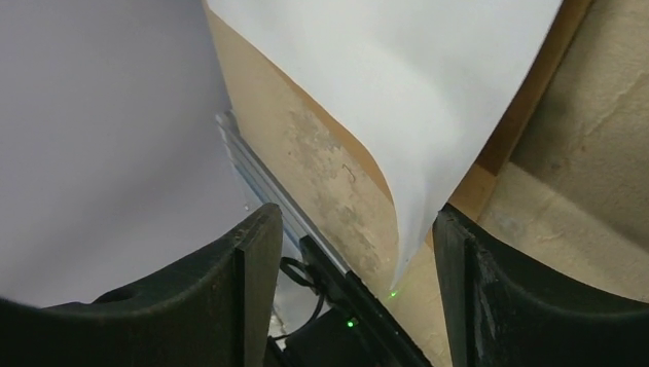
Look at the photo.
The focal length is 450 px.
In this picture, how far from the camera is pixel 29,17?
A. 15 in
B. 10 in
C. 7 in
A
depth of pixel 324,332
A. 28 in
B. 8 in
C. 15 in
C
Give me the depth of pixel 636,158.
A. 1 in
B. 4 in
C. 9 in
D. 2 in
B
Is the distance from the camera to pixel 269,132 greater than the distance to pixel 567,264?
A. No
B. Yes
B
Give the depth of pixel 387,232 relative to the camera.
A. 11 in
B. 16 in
A
